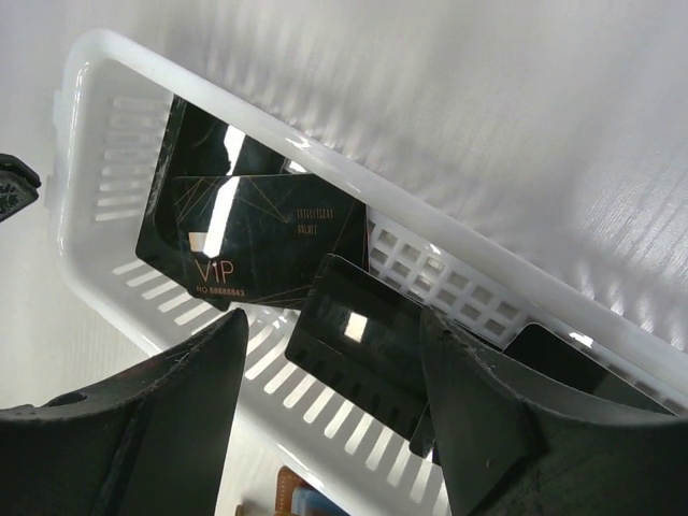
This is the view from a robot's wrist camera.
Q: Not the pixel distance, the real one: how far is the spot at (400, 30) from the cards at (259, 241)?
[A] 3 centimetres
[B] 5 centimetres
[C] 9 centimetres
A: C
Q: What distance is the spot at (81, 52) from the camera at?
[A] 33 centimetres
[B] 22 centimetres
[C] 52 centimetres
[D] 14 centimetres
A: D
Q: what is distance between the spot at (382, 452) and the spot at (331, 237)
[A] 9 centimetres
[B] 12 centimetres
A: A
Q: Estimate the distance from the camera to the cards at (259, 241).
[A] 9 centimetres
[B] 17 centimetres
[C] 32 centimetres
[D] 59 centimetres
A: B
Q: Where along the depth axis is the spot at (331, 237), counting from the camera?
[A] 7 centimetres
[B] 10 centimetres
[C] 16 centimetres
A: C
